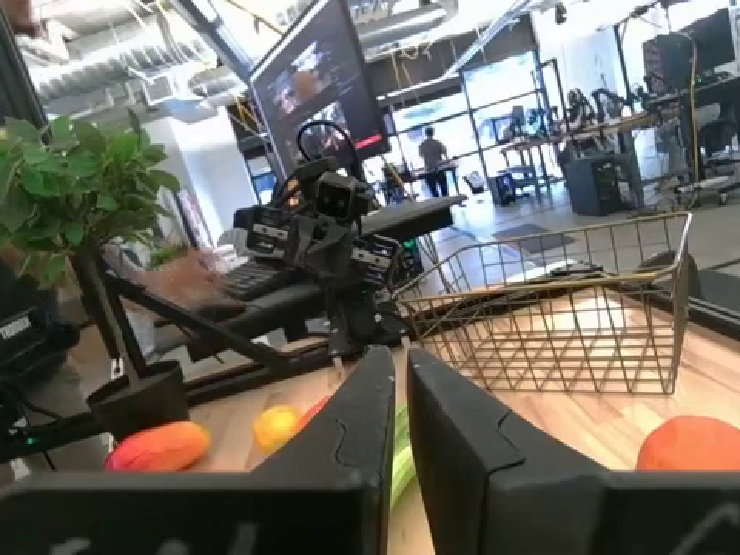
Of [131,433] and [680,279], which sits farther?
[131,433]

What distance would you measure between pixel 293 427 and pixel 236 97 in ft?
16.909

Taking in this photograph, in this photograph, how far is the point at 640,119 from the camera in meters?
4.268

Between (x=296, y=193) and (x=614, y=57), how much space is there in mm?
4815

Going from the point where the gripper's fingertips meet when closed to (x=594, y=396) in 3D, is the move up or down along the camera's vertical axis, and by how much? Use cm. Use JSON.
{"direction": "down", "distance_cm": 9.5}

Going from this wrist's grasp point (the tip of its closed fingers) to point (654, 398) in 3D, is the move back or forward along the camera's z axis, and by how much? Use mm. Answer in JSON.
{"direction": "forward", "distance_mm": 341}

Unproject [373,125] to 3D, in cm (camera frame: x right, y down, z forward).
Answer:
(0.8, -33.5, 110.4)

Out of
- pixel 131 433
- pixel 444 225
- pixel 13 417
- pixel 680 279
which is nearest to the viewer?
pixel 680 279

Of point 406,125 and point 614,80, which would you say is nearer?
point 614,80

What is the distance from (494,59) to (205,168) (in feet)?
10.309

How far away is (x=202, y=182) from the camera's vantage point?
4.898 meters

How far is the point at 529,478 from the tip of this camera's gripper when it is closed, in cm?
5.5

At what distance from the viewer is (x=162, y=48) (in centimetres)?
426.3

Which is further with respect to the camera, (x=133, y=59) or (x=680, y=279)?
(x=133, y=59)

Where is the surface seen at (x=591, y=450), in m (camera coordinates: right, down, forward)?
(0.179, 0.141, 0.405)

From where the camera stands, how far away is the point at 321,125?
1233 millimetres

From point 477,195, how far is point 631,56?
1.811 m

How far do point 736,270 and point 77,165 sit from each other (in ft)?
11.093

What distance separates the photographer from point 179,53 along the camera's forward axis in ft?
14.339

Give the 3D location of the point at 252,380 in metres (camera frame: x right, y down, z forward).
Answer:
(-0.184, 0.159, 0.770)

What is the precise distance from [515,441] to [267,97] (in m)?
1.467

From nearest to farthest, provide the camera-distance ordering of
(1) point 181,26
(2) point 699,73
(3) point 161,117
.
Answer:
(2) point 699,73, (1) point 181,26, (3) point 161,117

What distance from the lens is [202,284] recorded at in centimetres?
130.7

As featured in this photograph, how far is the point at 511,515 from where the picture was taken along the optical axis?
52mm

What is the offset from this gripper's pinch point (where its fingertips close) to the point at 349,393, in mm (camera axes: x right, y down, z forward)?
(-11, -1, -29)

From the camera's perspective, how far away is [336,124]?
1188 mm

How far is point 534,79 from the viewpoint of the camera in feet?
16.802
